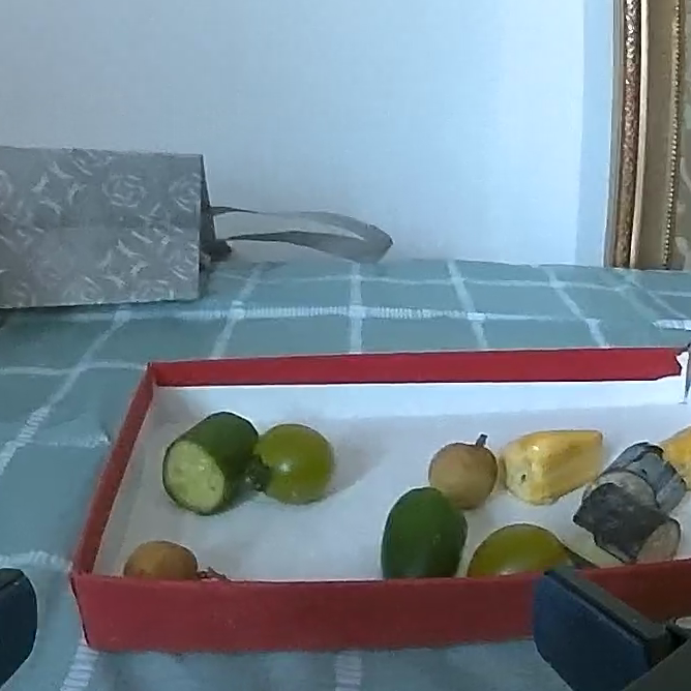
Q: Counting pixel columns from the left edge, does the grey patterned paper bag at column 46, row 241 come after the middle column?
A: No.
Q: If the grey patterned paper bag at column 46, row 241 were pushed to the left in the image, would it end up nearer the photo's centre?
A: No.
